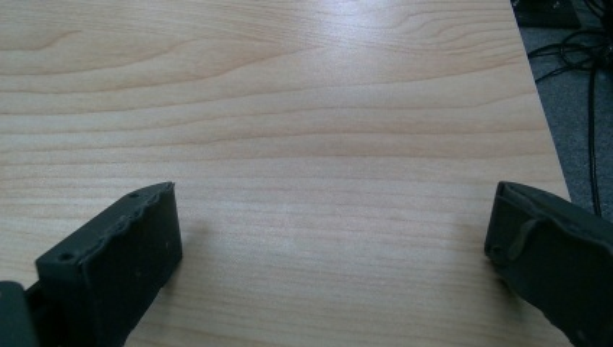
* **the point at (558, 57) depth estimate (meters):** 1.045
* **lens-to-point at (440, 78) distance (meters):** 0.127
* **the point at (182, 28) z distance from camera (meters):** 0.141
